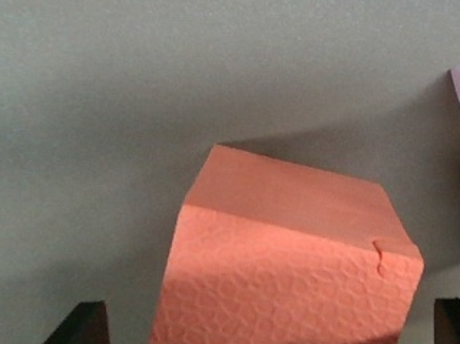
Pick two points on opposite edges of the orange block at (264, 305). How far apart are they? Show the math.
True size ≈ 5.7 cm
Edge pixels: (164, 281), (397, 337)
Size in the image = √((397 - 164)² + (337 - 281)²) = 240 px
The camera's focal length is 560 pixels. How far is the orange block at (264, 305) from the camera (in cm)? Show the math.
Depth = focal length × true size / size in the image = 560 × 5.7 / 240 = 13.3 cm
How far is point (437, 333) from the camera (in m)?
0.143
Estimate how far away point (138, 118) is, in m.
0.183
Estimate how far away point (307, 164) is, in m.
0.188
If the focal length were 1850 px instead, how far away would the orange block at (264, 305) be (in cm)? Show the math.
Depth = focal length × true size / size in the image = 1850 × 5.7 / 240 = 43.9 cm
